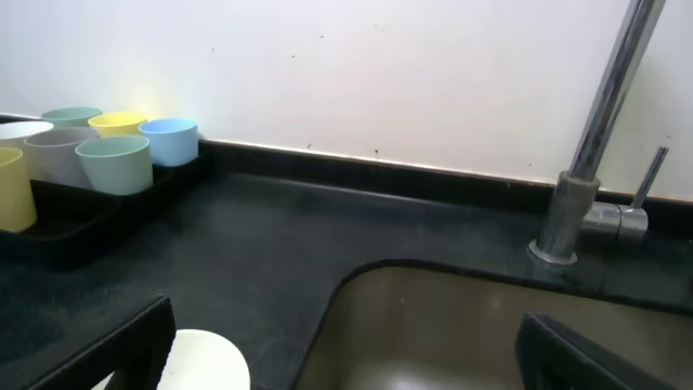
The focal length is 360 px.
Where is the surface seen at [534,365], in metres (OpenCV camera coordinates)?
(0.048, 0.042, 0.089)

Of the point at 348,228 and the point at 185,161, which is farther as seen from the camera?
the point at 185,161

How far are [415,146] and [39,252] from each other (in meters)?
0.43

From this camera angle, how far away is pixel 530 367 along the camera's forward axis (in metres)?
0.09

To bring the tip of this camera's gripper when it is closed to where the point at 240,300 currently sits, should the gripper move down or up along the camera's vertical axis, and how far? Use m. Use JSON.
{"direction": "down", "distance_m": 0.063}

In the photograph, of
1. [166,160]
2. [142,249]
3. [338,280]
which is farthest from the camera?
[166,160]

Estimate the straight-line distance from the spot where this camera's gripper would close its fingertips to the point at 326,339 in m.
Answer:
0.22

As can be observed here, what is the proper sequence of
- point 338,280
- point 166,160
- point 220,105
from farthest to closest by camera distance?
point 220,105 > point 166,160 > point 338,280

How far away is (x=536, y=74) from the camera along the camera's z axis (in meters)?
0.41

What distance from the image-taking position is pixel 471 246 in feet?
1.33

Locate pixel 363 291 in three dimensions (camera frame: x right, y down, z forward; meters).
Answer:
(0.018, 0.093, 0.355)

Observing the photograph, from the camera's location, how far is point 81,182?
1.449 feet

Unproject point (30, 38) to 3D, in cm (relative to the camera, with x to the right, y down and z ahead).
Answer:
(-49.8, -25.4, 56.0)

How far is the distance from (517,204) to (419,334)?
9.05 inches

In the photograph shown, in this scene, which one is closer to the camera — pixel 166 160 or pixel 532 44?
pixel 532 44

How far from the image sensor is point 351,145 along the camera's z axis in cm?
50.6

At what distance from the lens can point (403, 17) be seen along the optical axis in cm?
41.8

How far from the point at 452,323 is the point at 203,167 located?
404mm

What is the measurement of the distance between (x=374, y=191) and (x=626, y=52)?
310mm

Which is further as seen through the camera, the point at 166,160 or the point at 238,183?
the point at 238,183

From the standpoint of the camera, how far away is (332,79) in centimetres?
47.1

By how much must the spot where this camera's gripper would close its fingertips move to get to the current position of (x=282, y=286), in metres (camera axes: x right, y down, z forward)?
(-0.060, 0.054, 0.240)

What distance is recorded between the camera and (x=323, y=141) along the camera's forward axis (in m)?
0.52

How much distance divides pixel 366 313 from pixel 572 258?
0.766 feet

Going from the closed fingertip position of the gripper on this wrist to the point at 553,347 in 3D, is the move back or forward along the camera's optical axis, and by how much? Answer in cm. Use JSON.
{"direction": "back", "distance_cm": 1.9}

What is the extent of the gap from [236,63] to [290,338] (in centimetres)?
38.3

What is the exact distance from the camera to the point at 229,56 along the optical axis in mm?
493
